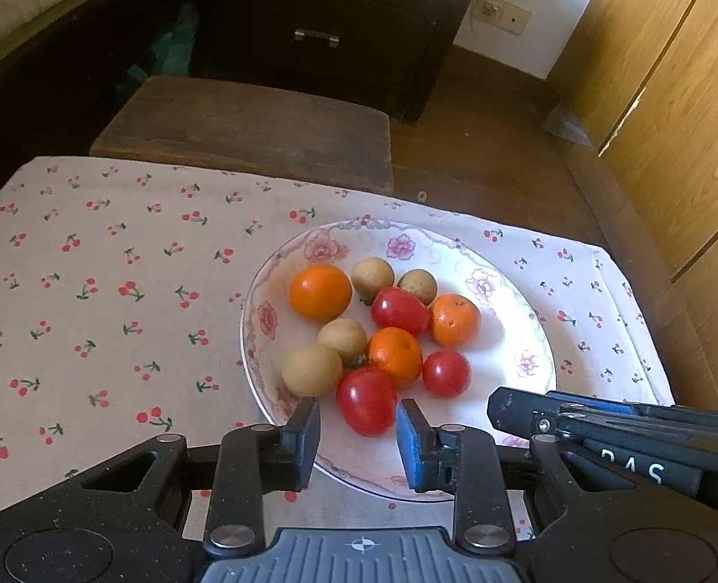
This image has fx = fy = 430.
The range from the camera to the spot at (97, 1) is 370 millimetres.
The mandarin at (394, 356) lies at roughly 225 millimetres from the camera.
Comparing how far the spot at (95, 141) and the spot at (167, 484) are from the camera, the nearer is the spot at (167, 484).
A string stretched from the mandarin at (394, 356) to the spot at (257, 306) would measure 77 millimetres.
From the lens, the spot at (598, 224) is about 937 millimetres away.
